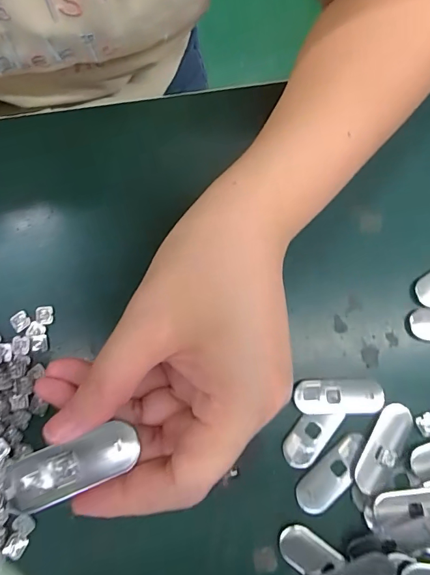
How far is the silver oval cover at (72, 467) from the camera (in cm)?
15.0
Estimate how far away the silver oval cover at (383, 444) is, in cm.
22.4
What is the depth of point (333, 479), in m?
0.222
